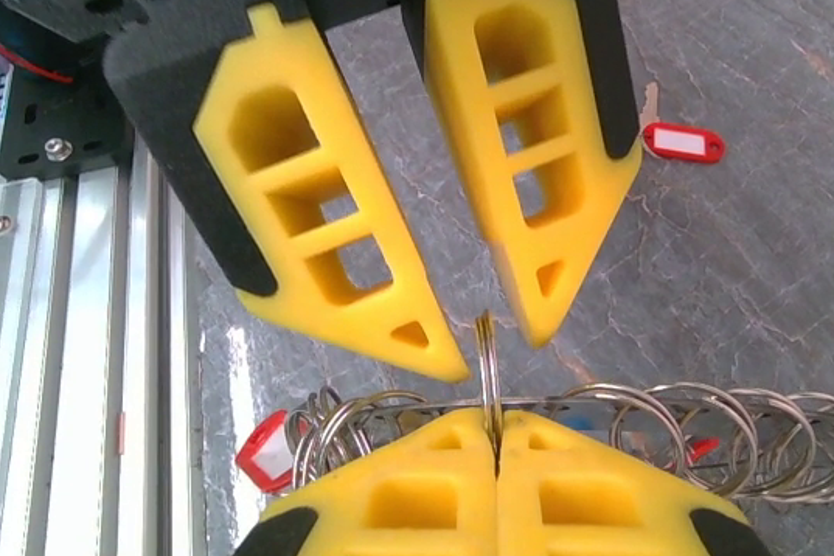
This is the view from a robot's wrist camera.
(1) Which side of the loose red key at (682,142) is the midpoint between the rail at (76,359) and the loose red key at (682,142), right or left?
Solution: left
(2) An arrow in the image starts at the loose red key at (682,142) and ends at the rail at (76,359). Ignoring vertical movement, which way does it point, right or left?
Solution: left
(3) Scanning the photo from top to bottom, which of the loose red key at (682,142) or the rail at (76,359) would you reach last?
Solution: the rail
